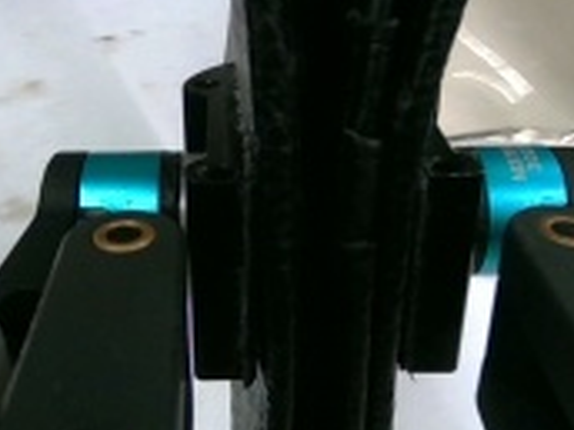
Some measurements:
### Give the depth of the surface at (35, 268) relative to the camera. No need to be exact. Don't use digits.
Three inches

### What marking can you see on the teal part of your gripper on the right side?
It has small, pale lettering on it that is too blurry to read.

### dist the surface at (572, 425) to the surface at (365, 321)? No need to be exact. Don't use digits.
One inch

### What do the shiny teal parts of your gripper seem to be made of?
Coloured metal

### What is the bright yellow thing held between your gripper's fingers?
It's black, not yellow.

